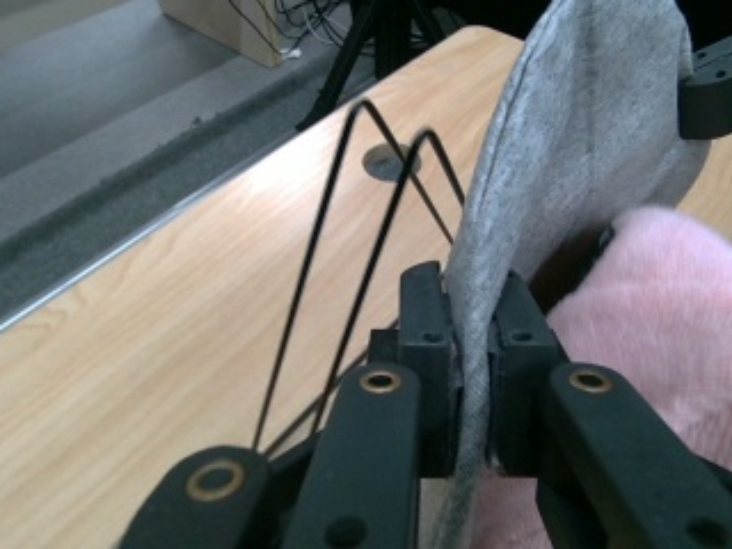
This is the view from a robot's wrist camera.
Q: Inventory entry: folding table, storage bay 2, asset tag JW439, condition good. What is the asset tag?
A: The asset tag is JW439.
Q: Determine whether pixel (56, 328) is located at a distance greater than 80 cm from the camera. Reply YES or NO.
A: NO
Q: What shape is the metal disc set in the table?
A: The disc set in the table is round.
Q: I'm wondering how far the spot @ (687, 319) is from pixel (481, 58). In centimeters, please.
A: 47.6 cm
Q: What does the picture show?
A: A black robotic gripper pinches grey fabric above a light wooden table, with a bent black wire frame and something pink and fuzzy nearby.
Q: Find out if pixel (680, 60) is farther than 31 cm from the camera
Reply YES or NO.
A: NO
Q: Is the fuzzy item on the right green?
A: No, it's pink.
